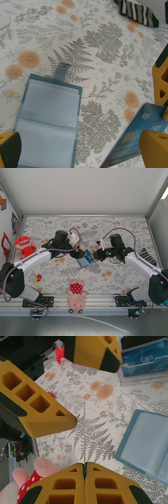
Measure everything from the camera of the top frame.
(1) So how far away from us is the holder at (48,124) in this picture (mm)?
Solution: 238 mm or so.
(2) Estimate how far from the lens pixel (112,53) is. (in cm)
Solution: That's 37.9 cm.
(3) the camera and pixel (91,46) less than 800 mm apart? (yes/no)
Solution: yes
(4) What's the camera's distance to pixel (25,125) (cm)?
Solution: Somewhere near 22.5 cm.
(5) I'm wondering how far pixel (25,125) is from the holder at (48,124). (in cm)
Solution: Roughly 3.6 cm.
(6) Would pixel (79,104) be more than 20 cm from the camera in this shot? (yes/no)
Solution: yes
